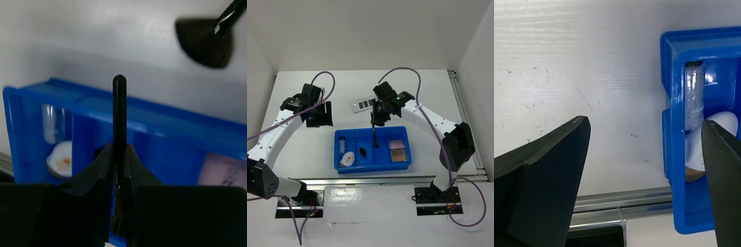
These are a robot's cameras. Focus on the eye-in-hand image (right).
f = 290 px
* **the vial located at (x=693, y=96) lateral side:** Right.
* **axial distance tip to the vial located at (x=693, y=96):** 9.4 cm.
